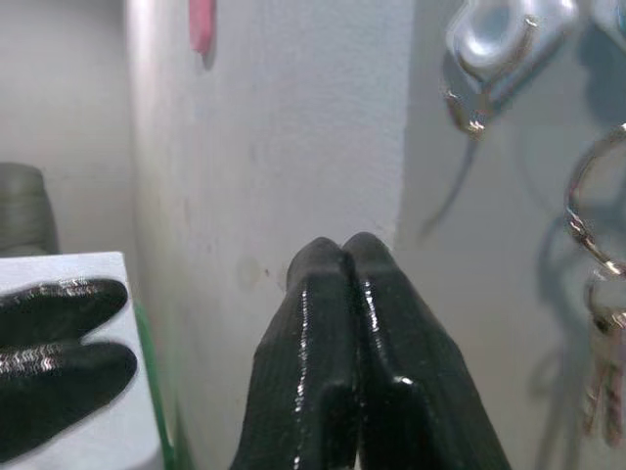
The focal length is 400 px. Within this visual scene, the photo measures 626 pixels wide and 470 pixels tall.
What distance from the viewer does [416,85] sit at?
0.627ft

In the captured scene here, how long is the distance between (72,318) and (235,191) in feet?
1.080

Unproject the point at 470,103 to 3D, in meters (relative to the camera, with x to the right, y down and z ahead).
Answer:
(0.063, -0.051, 0.158)

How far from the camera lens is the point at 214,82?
540 millimetres

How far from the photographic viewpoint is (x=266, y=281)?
40.9 centimetres

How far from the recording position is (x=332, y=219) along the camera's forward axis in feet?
0.906

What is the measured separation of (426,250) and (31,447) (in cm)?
16.7

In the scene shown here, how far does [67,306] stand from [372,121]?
17.9 cm

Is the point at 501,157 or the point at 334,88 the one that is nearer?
the point at 501,157

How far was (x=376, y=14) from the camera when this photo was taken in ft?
0.719

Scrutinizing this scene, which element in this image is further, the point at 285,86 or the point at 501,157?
the point at 285,86

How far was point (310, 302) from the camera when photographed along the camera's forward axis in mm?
67

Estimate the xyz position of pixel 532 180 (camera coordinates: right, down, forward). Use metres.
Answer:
(0.076, -0.017, 0.137)

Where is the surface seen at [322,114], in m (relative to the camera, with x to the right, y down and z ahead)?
(0.006, -0.082, 0.282)

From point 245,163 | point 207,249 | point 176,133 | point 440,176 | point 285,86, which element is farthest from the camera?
point 176,133

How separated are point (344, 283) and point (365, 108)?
0.182m

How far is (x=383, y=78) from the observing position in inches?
8.50

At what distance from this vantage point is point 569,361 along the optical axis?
0.129 meters

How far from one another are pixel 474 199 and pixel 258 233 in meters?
0.290

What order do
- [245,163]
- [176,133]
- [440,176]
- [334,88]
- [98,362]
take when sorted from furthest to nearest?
[176,133] → [245,163] → [334,88] → [440,176] → [98,362]

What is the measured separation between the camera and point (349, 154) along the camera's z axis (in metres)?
0.251

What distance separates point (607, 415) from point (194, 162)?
0.664 meters

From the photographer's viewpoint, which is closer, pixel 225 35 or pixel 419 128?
pixel 419 128
